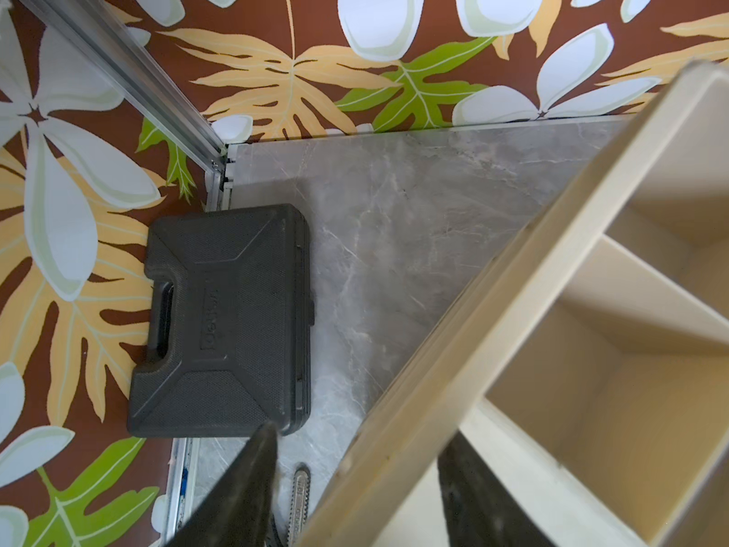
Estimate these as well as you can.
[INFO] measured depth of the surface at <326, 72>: 0.353 metres.
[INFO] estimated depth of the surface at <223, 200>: 0.445 metres.
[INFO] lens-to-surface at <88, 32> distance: 0.273 metres.
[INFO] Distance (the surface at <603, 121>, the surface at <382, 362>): 0.390 metres.
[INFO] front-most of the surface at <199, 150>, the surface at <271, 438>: The surface at <271, 438>.
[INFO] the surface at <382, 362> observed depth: 0.357 metres.
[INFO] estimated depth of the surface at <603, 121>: 0.388 metres.
